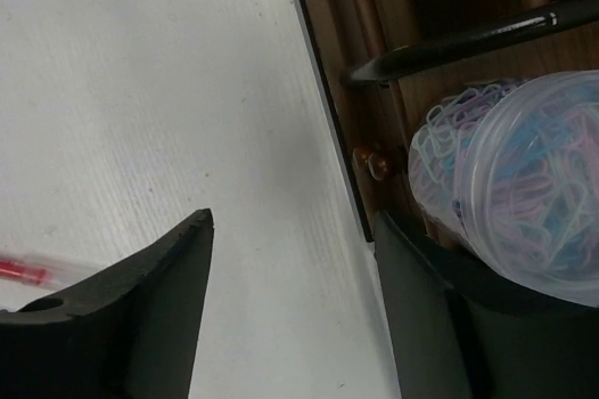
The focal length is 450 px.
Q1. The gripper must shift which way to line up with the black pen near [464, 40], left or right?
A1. Right.

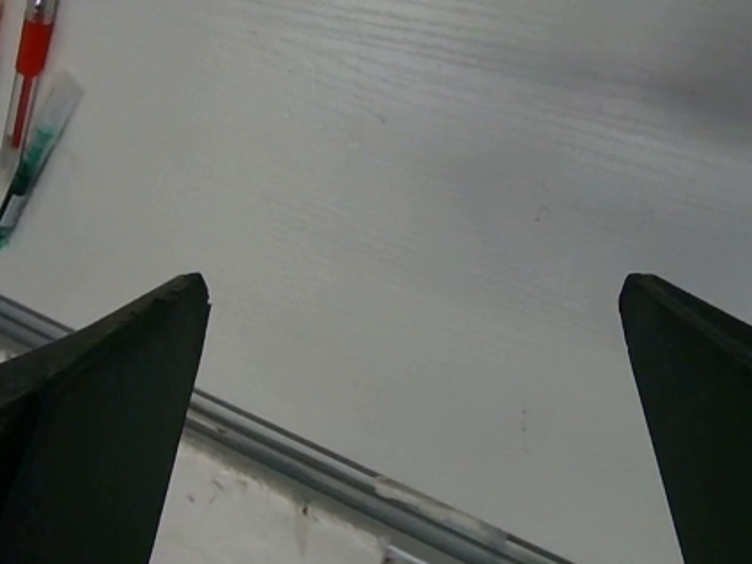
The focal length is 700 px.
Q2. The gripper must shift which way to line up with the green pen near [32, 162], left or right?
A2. Left.

